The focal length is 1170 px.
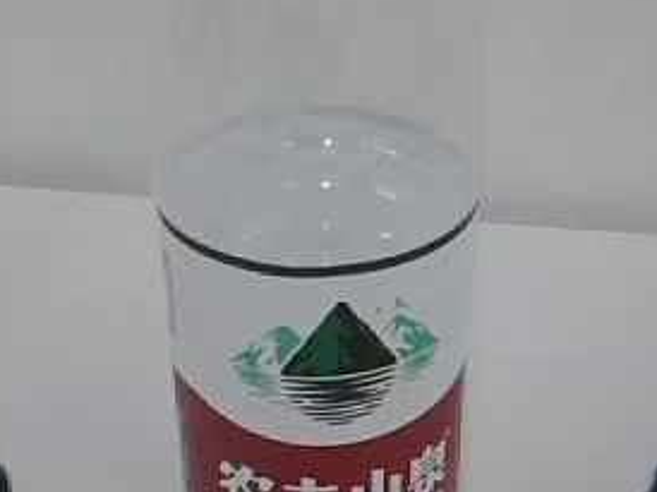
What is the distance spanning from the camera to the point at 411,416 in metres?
0.229

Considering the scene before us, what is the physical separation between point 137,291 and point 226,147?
0.746ft

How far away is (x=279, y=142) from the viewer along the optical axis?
202mm

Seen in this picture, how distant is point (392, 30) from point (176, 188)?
0.243m

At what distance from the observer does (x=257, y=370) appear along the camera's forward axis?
21.9 centimetres

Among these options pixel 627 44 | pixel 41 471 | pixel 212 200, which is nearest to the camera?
pixel 212 200

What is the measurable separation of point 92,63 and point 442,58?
5.47 inches

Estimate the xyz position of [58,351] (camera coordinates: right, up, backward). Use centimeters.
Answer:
(-9.0, -3.5, -39.3)

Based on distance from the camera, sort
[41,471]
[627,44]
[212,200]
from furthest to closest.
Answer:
[627,44], [41,471], [212,200]

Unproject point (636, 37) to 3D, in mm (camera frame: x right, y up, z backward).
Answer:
(112, 76, -429)

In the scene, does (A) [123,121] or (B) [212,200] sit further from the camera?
(A) [123,121]

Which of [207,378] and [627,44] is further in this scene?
[627,44]

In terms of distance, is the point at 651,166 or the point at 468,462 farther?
the point at 651,166

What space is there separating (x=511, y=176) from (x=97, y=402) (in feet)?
0.626

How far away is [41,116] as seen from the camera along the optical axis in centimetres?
48.7

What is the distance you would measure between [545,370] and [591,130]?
0.114m

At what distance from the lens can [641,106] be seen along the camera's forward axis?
0.444 meters

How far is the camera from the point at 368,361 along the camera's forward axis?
217mm

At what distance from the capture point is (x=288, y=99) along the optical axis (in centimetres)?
20.0

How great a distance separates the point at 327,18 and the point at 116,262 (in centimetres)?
26.0

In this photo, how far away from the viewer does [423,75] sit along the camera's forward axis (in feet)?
1.474

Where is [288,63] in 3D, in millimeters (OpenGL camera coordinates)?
(-7, 31, -198)

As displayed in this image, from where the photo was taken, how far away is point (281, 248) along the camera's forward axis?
0.204m
